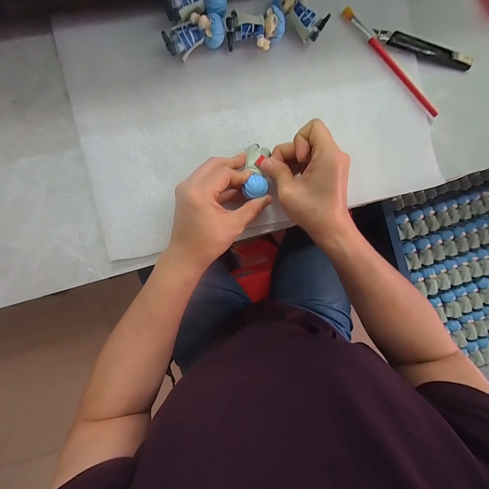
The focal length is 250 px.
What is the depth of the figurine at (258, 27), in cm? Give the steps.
Opposite edges: (225, 27), (285, 27)
Physical size across the view ~ 6.5 cm
Size in pixels = 285 - 225 = 60 px
Distance = focal length * physical size / size in pixels = 250 * 6.5 / 60 = 27.1 cm
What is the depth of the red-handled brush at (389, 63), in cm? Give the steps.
Opposite edges: (344, 9), (438, 115)
Physical size across the view ~ 17.0 cm
Size in pixels = sqrt((438 - 344)**2 + (115 - 9)**2) = 142 px
Distance = focal length * physical size / size in pixels = 250 * 17.0 / 142 = 29.9 cm
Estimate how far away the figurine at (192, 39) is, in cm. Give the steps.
Opposite edges: (166, 46), (223, 22)
Physical size across the view ~ 6.4 cm
Size in pixels = sqrt((223 - 166)**2 + (46 - 22)**2) = 62 px
Distance = focal length * physical size / size in pixels = 250 * 6.4 / 62 = 25.8 cm
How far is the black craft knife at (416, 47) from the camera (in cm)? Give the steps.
Opposite edges: (373, 32), (471, 66)
Physical size across the view ~ 12.6 cm
Size in pixels = sqrt((471 - 373)**2 + (66 - 32)**2) = 104 px
Distance = focal length * physical size / size in pixels = 250 * 12.6 / 104 = 30.3 cm
